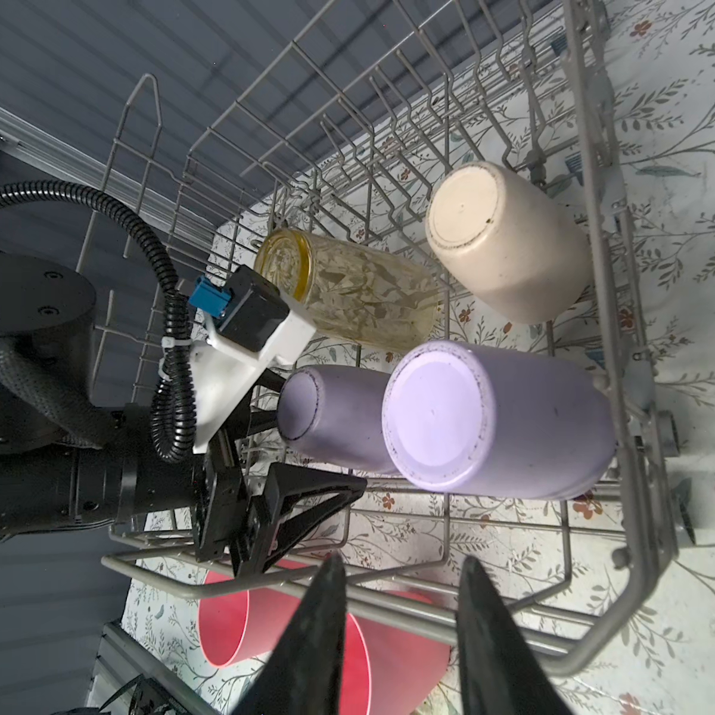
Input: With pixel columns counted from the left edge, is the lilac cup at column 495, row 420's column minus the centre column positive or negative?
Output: positive
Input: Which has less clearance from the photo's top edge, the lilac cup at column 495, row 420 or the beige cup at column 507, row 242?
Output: the beige cup
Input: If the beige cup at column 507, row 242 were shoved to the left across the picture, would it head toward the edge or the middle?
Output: the middle
